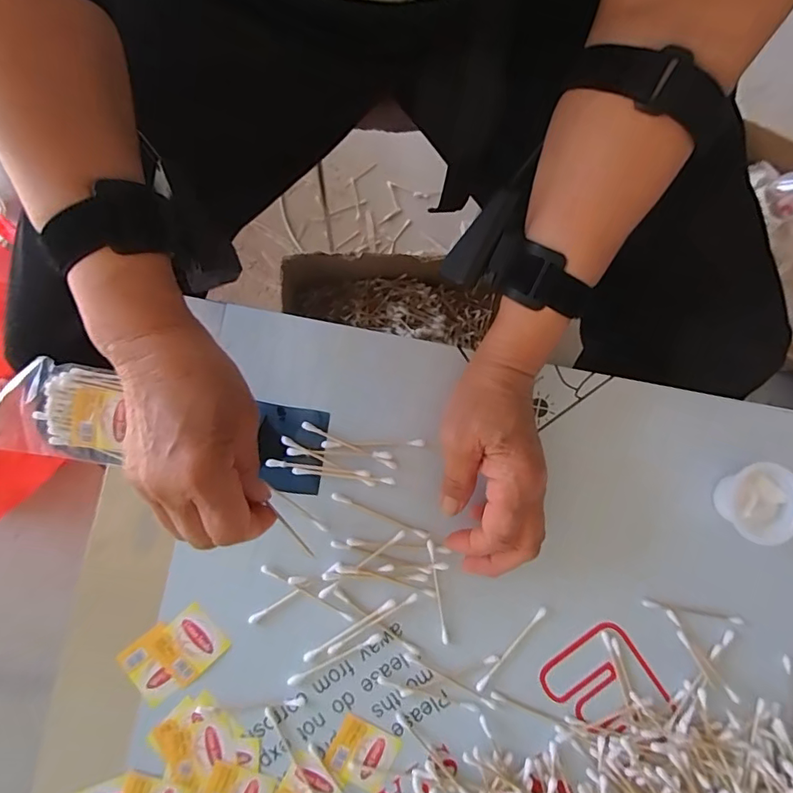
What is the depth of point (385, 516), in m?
0.345
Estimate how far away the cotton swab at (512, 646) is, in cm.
34.5
